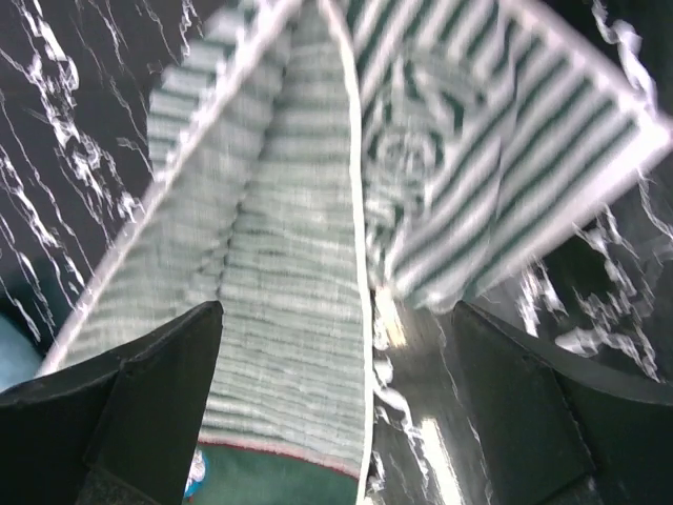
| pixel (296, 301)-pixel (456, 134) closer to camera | Pixel (456, 134) |
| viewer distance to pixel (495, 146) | 23.6 cm |
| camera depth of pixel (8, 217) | 42.1 cm |
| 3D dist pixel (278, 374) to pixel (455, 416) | 15.4 cm |
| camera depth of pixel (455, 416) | 31.5 cm |
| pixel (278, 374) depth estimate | 36.5 cm |
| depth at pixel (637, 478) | 6.0 cm |
